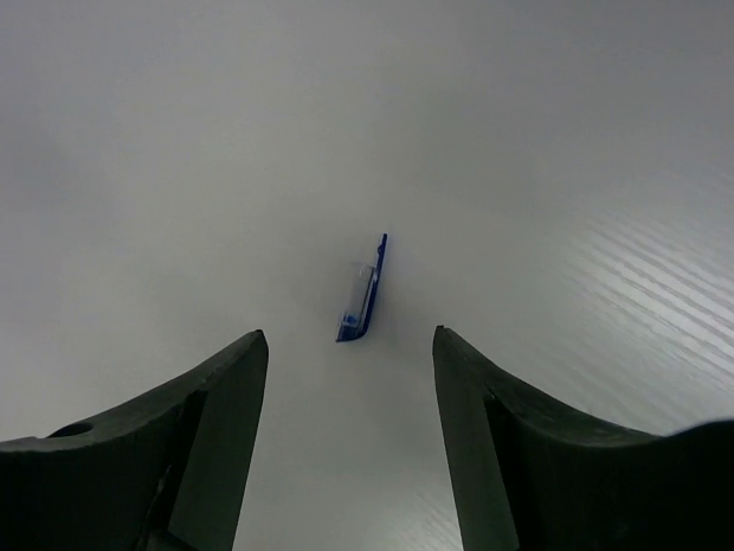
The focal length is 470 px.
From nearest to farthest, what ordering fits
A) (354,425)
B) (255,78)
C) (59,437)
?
(59,437) < (354,425) < (255,78)

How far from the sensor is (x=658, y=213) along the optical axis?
0.576 ft

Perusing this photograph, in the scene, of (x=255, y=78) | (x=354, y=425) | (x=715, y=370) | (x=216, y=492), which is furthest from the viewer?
(x=255, y=78)

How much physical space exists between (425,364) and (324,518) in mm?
83

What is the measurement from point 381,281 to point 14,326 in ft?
0.737

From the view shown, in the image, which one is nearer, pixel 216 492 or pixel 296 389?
pixel 216 492

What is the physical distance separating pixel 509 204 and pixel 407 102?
2.54 inches

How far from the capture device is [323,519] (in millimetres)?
207

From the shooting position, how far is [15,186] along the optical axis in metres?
0.278

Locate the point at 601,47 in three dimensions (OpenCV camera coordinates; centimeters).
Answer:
(9.4, -9.1, 18.5)

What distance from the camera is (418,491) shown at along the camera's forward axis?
0.195m

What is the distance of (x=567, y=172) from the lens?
7.33 inches

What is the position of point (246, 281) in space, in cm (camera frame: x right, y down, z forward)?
(-5.8, 0.3, 22.6)

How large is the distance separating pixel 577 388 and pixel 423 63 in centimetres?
15.1

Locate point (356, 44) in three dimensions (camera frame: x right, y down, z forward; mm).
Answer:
(-5, -107, 217)

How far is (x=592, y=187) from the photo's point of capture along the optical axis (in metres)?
0.183

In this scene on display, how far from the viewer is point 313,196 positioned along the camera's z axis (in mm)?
219

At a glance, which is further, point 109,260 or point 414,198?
point 109,260

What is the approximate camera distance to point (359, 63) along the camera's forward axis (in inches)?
8.51

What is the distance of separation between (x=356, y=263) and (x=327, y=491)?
102 mm

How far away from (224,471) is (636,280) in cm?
15.8

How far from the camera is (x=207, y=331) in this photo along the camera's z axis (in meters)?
0.231

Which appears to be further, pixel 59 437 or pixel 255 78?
pixel 255 78
